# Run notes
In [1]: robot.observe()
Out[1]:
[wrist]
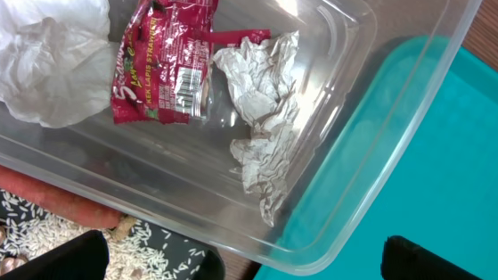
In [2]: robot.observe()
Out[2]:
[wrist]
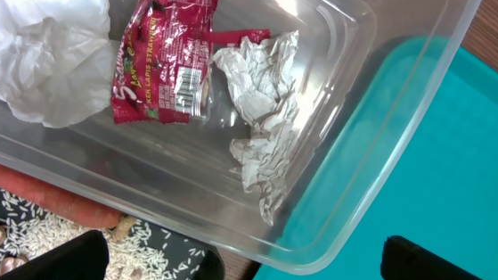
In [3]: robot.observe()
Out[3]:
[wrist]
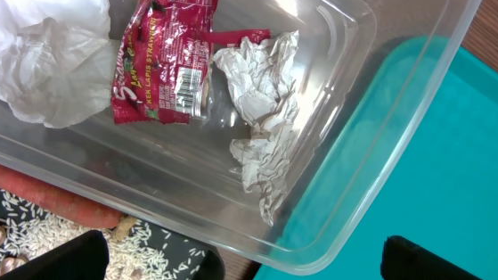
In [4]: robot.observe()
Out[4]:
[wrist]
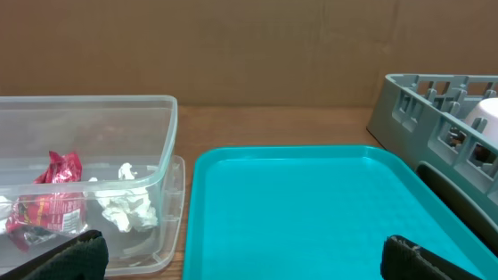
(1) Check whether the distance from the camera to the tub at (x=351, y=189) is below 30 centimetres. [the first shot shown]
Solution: Yes
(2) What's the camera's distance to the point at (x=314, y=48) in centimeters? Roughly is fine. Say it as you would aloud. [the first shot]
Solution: Twenty-three centimetres
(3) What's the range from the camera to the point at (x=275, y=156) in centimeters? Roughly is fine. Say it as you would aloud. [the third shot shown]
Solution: Twenty-one centimetres
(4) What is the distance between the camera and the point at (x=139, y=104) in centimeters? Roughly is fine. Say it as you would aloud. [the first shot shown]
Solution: Nineteen centimetres
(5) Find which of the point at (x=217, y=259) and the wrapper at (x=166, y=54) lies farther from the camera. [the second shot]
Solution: The point at (x=217, y=259)
